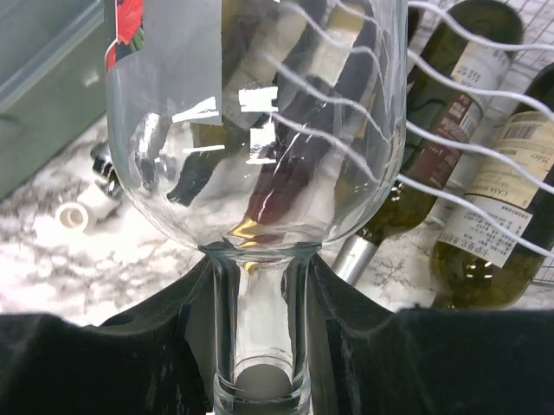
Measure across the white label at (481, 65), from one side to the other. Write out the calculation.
Real size ≈ 3.3 cm
Edge pixels: (475, 87), (487, 48)
Apparent size = √((487 - 475)² + (87 - 48)²) = 41 px
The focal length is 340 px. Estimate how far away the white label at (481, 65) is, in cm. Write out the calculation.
Distance = focal length × real size / apparent size = 340 × 3.3 / 41 = 27.4 cm
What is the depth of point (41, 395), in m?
0.037
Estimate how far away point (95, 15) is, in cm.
31.2
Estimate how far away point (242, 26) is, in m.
0.083
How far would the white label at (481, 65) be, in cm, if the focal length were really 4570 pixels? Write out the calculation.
Distance = focal length × real size / apparent size = 4570 × 3.3 / 41 = 367.8 cm
